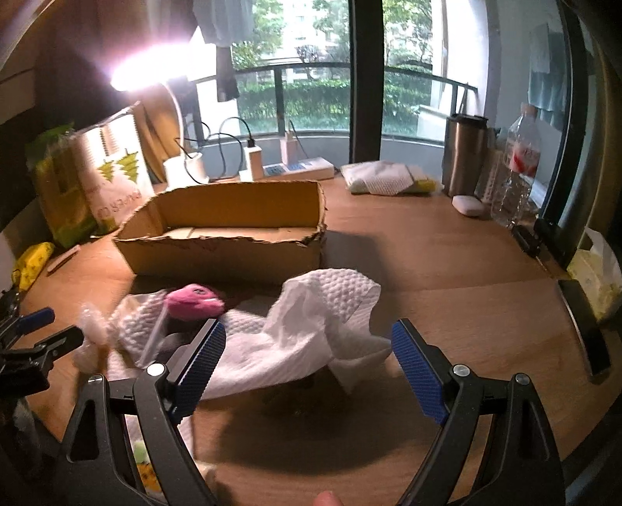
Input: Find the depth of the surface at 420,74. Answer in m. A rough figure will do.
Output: 1.41 metres
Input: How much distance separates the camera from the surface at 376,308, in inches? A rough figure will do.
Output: 9 inches
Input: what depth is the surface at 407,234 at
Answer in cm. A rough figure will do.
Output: 32 centimetres
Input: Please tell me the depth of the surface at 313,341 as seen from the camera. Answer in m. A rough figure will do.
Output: 0.14 metres
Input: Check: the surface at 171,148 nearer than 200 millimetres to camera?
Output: no
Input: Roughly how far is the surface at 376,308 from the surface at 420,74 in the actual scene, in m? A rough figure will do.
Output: 2.14 metres
